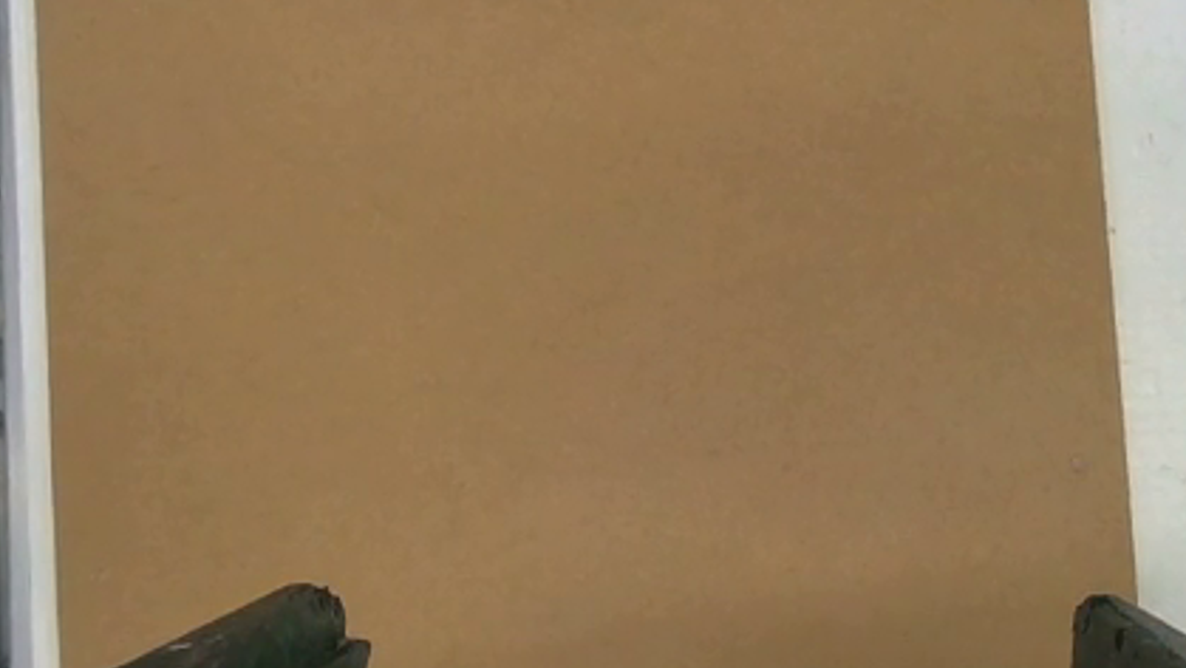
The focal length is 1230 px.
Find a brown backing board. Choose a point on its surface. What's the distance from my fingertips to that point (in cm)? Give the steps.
Where the fingertips would meet: at (704, 616), depth ≈ 14.9 cm
Brown backing board: at (576, 292), depth ≈ 34.7 cm
Forward = object depth − fingertip depth = 34.7 − 14.9 = 19.8 cm
Right of the fingertips ≈ -4.3 cm
Down from the fingertips ≈ -6.9 cm
Total distance = √(forward² + right² + down²) = √(19.8² + (-4.3)² + (-6.9)²) = 21.4 cm
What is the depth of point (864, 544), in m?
0.337
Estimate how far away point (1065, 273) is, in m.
0.336
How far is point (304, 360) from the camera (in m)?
0.352
